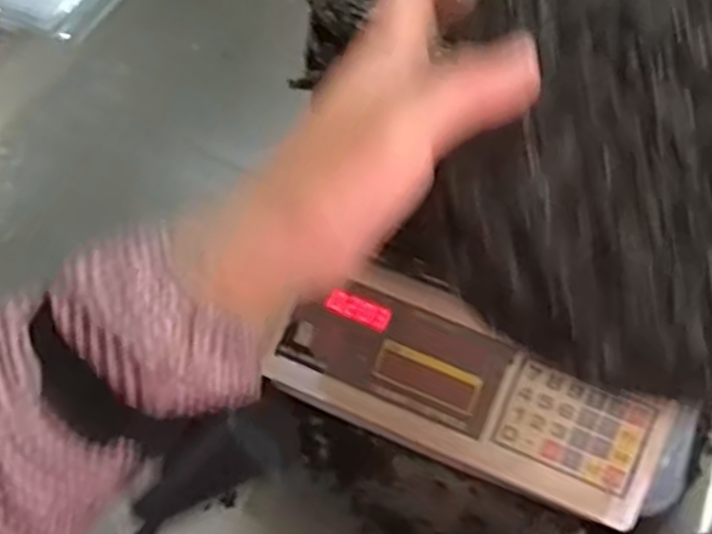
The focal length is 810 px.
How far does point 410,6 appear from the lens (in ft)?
1.021

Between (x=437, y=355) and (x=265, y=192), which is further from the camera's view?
(x=437, y=355)

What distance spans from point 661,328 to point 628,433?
1.229ft

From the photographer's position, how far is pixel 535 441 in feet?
2.097

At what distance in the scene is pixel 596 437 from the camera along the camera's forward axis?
24.65 inches

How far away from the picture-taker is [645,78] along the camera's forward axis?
292mm

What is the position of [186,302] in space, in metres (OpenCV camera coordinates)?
(-0.058, 0.012, 0.289)

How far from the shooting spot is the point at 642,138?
0.286 metres

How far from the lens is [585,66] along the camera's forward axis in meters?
0.293

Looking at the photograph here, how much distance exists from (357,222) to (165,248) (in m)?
0.068

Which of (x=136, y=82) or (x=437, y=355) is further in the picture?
(x=136, y=82)

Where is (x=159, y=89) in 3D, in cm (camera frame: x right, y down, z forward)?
(-27.6, -25.3, 115.8)

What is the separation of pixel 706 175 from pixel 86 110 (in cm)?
96.2

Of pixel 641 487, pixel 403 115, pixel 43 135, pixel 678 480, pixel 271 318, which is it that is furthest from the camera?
pixel 43 135

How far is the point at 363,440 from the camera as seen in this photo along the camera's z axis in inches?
33.08

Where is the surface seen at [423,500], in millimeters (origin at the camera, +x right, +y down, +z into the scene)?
(67, 225, 815)

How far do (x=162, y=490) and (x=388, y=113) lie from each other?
17.5 cm

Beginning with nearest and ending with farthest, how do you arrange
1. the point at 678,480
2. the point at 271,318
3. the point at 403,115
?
the point at 403,115
the point at 271,318
the point at 678,480

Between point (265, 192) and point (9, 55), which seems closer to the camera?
point (265, 192)

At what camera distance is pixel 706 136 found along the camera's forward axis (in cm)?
28.5

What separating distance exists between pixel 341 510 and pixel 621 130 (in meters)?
0.603

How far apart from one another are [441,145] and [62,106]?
3.054ft

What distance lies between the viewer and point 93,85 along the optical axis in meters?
1.109
